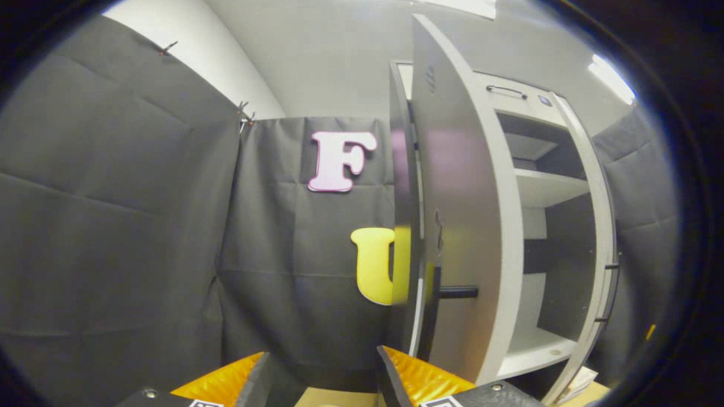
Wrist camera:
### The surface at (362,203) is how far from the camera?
From the viewpoint of this photo, the surface at (362,203) is 35.1 in away.

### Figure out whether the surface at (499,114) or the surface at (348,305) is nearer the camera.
Looking at the surface at (348,305) and the surface at (499,114), what sits nearer the lens is the surface at (499,114).

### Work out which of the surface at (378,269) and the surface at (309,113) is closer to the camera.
Comparing the surface at (378,269) and the surface at (309,113), the smaller distance from the camera belongs to the surface at (378,269).

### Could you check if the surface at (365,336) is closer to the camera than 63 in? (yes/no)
yes

